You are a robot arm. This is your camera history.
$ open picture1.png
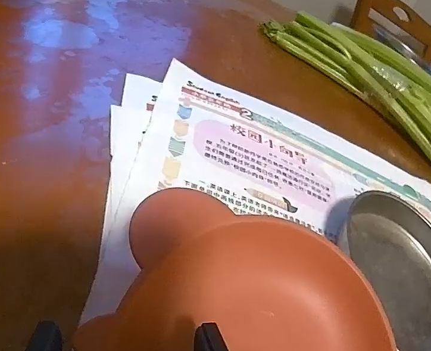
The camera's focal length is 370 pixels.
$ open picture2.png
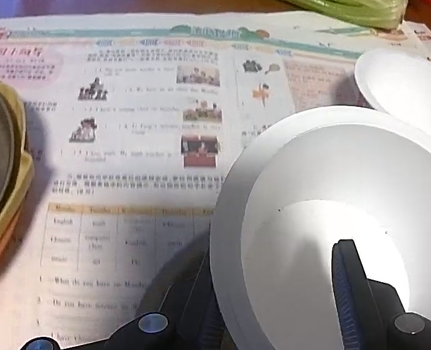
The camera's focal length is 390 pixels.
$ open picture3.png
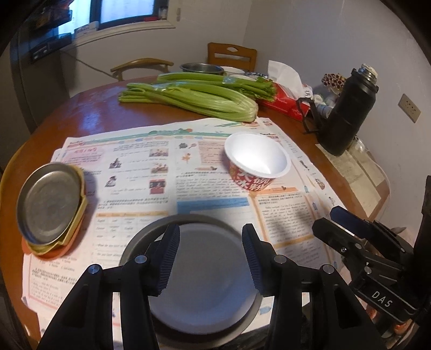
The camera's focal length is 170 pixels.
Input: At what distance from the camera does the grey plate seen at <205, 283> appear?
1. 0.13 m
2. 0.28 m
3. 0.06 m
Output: 1
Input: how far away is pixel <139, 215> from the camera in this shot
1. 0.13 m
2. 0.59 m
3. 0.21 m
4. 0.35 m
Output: 3
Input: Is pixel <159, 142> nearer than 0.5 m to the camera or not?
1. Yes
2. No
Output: 1
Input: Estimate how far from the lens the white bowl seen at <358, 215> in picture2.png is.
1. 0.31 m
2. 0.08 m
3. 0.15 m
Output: 3
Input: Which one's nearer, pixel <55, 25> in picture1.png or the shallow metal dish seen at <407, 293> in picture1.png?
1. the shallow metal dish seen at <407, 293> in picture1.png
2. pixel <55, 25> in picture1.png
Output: 1
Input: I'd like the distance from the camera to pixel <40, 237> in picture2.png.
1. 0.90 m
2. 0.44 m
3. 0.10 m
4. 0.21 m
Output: 4
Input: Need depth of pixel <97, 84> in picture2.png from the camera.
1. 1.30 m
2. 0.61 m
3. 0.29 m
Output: 3
